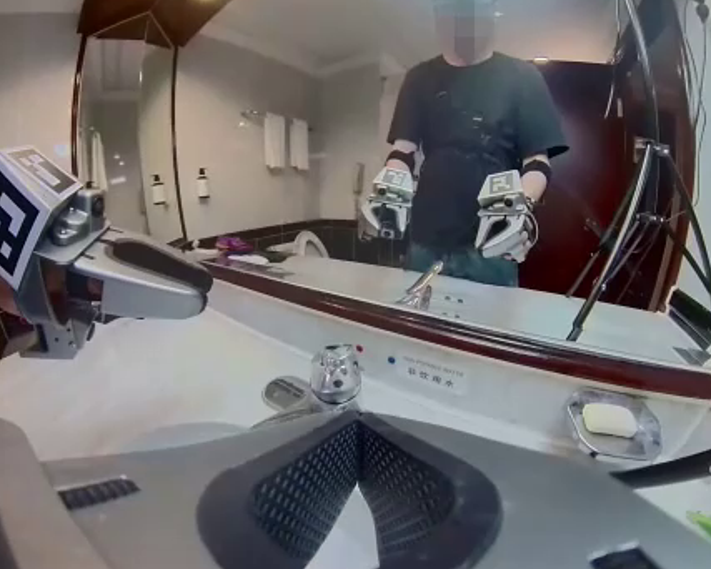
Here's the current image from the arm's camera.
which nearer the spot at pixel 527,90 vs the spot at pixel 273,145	spot at pixel 527,90
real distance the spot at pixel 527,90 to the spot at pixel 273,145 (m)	1.522
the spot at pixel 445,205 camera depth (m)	0.771
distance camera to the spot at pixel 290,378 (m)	0.386
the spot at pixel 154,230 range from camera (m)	1.126
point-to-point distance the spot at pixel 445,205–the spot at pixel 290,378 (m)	0.689
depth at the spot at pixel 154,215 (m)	1.110
